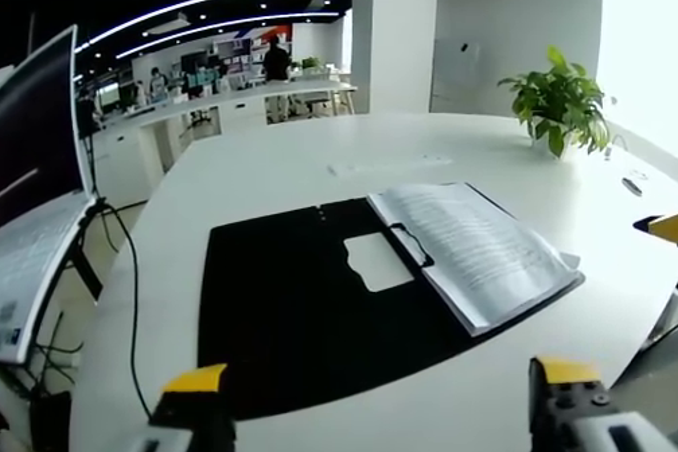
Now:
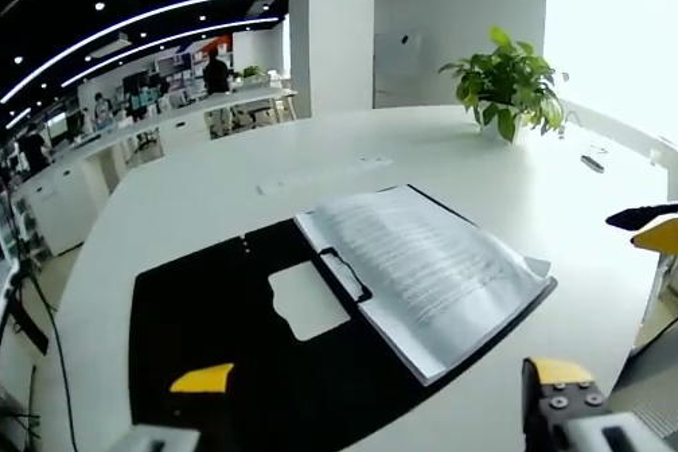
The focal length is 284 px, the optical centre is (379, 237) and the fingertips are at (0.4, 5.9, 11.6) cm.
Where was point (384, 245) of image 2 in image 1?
[444, 226]
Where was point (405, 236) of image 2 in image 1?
[462, 221]
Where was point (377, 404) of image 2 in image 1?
[433, 345]
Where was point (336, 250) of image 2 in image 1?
[405, 226]
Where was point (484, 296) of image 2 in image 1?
[525, 276]
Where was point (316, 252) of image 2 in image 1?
[387, 225]
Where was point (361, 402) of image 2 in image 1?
[420, 343]
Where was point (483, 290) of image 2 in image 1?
[524, 272]
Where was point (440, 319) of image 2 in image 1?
[488, 286]
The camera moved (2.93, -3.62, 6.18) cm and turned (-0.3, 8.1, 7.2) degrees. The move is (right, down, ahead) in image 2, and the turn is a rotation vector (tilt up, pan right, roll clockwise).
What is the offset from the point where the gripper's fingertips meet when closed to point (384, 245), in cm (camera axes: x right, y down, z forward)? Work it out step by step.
In image 1: (444, 226)
Lens distortion: small
With the camera's turn undone = (444, 226) rotated by (0.3, -8.1, -7.2) degrees = (401, 219)
Parallax in y = 219 - 245 = -26 px
Pixels from centre = 219 - 237 = -18 px
Depth = (focal length * move down - pixels from centre * move ahead) / parallax = (284 * (-3.62) - (-18) * 6.18) / (-26) = (-1028.08 - (-111.24)) / (-26) = -916.84 / (-26) = 35.3 cm
Right of the camera = (x - centre x) * depth / focal length = (384 - 379) * 35.3 / 284 = 0.6 cm
Down from the camera = (y - centre y) * depth / focal length = (245 - 237) * 35.3 / 284 = 1.0 cm
From the fingertips = (right, down, depth) - fingertips = (0.6, 1.0, 35.3) - (0.4, 5.9, 11.6) = (0.2, -4.9, 23.7) cm
Between the fingers? no
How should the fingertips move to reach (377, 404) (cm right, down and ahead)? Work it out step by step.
In image 1: (433, 345)
Lens distortion: too large to triangulate
Depth by eye ~ 20.1 cm
Right of the camera ~ -0.1 cm
Down from the camera ~ 13.4 cm
From the fingertips = (right, down, depth) - fingertips = (-0.1, 13.4, 20.1) - (0.4, 5.9, 11.6) = (-0.5, 7.5, 8.5) cm
Between the fingers? no
